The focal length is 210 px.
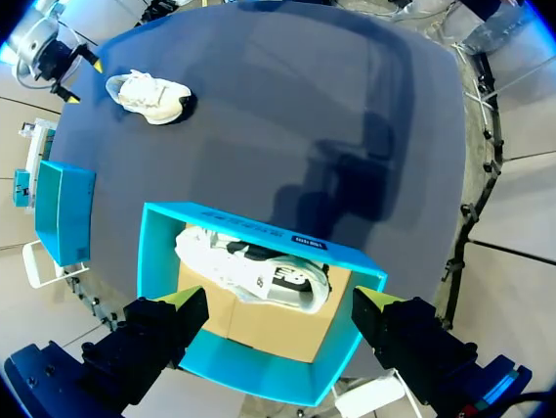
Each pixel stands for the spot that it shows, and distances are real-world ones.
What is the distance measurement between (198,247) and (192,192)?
0.137 m

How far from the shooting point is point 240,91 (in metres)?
0.399

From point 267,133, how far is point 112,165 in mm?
464

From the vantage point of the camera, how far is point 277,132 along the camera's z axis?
0.391m

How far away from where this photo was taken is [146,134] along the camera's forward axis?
43.2 centimetres

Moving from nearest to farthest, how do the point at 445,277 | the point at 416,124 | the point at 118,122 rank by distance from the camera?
the point at 416,124, the point at 118,122, the point at 445,277

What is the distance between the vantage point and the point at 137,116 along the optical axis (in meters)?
0.437

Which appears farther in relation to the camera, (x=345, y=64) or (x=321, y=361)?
(x=345, y=64)

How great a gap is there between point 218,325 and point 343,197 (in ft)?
1.287

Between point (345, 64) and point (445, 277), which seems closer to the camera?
point (345, 64)

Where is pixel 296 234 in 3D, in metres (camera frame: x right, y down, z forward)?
(0.033, 0.045, 0.362)

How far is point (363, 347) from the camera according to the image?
0.373m

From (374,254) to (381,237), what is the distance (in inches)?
1.40

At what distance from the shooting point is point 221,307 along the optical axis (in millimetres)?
407

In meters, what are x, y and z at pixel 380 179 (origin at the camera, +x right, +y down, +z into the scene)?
(0.201, -0.058, 0.368)

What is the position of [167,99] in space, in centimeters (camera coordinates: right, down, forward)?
(-24.4, -24.2, 36.3)

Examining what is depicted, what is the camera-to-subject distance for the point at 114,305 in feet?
1.526

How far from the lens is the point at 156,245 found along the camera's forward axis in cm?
32.3

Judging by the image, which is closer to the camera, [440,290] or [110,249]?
[110,249]

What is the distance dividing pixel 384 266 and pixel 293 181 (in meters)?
0.253

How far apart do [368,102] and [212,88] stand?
352 millimetres

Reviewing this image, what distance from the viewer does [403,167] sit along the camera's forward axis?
36.1 cm

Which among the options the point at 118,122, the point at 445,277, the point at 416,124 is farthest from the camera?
the point at 445,277
